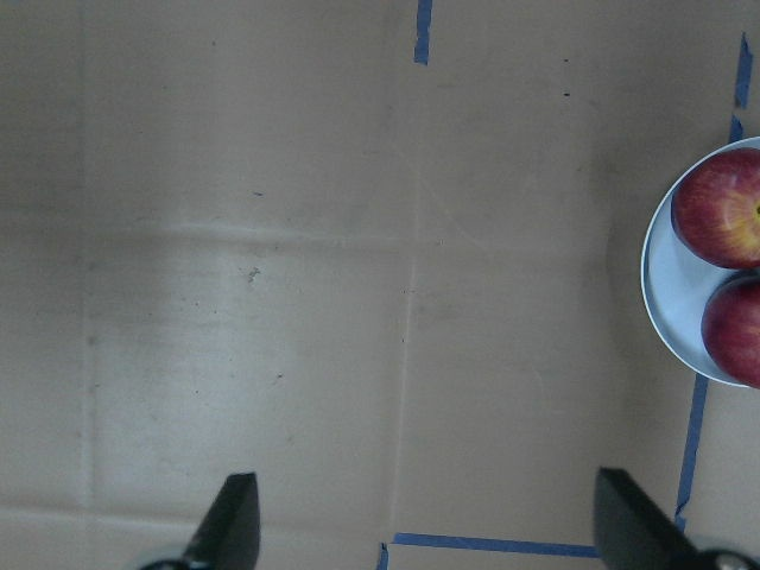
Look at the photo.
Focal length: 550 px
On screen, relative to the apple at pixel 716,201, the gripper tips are lower.
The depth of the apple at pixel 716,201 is 34.6 centimeters.
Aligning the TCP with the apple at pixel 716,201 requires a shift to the right.
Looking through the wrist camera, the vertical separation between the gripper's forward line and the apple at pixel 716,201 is 9.2 centimeters up.
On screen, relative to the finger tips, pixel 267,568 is lower.
